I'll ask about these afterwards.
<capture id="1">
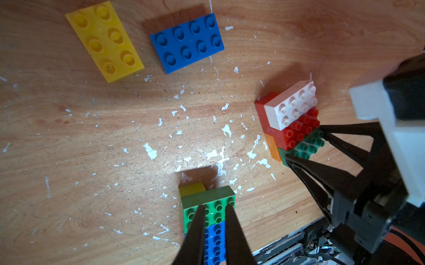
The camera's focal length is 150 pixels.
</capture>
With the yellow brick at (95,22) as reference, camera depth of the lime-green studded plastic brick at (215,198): farther.
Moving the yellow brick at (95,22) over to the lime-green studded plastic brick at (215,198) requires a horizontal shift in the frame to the right.
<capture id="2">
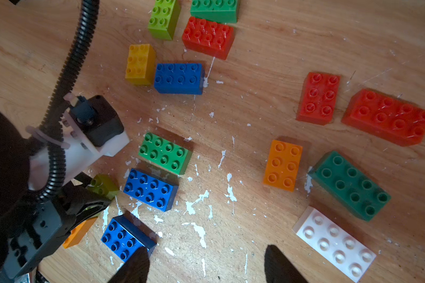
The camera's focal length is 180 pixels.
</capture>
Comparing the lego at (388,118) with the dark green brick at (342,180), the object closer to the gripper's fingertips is the dark green brick.
